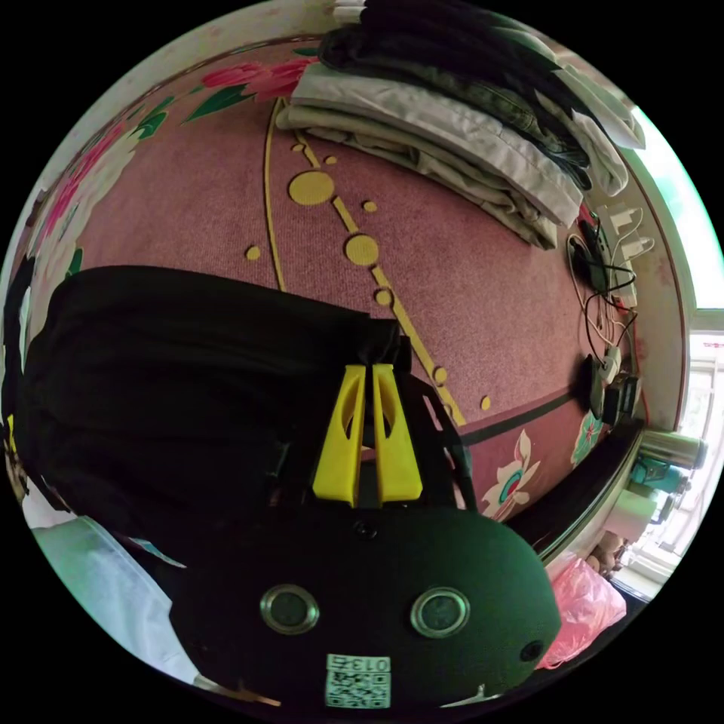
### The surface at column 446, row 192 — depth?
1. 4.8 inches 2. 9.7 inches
2.

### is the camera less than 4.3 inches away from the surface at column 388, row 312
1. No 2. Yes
1.

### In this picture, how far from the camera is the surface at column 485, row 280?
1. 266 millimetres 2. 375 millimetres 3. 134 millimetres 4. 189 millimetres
1.

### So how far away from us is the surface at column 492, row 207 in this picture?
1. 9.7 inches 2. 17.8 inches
1.

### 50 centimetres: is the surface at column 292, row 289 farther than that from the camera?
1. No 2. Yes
1.

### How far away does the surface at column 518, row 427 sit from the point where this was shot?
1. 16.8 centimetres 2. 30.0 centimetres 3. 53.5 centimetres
2.

